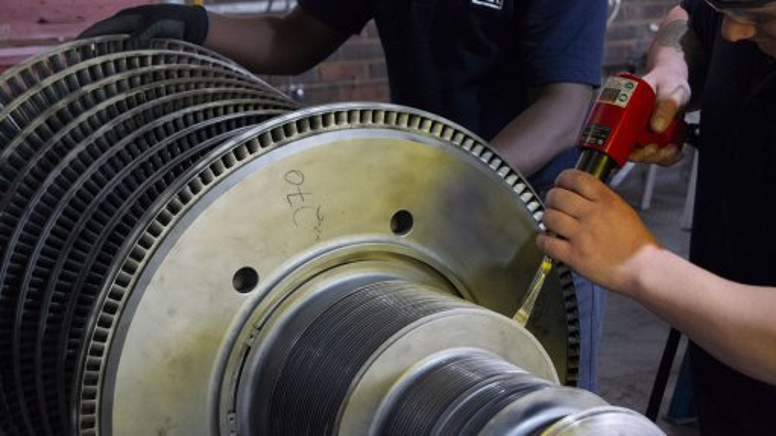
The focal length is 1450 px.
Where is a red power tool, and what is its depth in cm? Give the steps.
Position in the image: (611, 146)
Edge pixels: (517, 319), (644, 82)
Apparent span = sqrt((644 - 517)^2 + (319 - 82)^2) = 269 px
True span: about 30.0 cm
Distance from the camera = focal length * true span / apparent span = 1450 * 30.0 / 269 = 161.7 cm
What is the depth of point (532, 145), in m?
1.934
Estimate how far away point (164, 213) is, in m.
1.295
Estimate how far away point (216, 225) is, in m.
1.308
